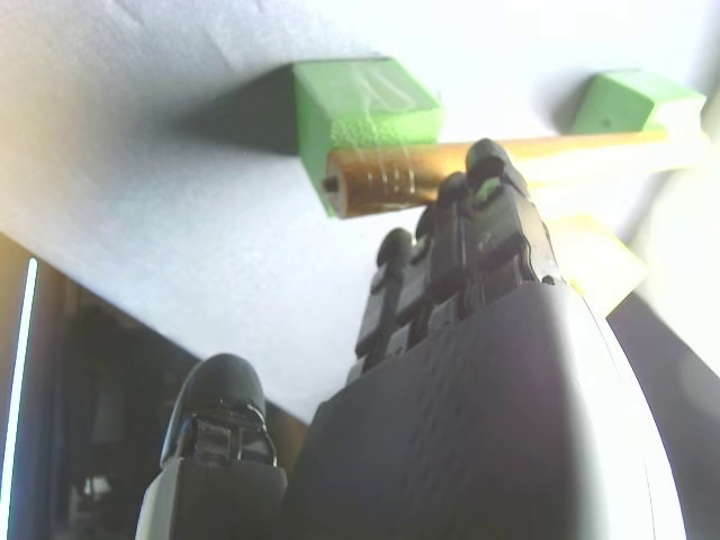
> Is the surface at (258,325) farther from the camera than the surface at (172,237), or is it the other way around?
the surface at (258,325)
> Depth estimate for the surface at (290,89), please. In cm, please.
about 20.7 cm
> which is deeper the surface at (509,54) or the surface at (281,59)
the surface at (509,54)
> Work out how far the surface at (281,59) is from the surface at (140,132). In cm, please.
about 8.2 cm
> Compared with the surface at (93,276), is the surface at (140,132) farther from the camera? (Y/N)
N
